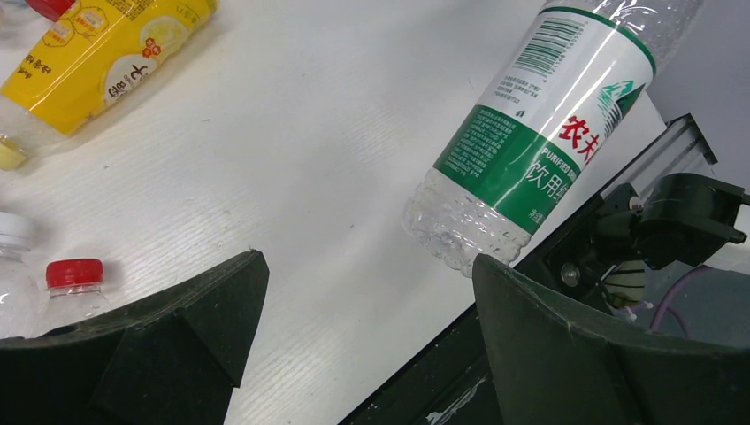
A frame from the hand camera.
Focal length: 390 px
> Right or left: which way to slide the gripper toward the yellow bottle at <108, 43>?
Left.
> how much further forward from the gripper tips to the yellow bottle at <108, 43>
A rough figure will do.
0.19 m.
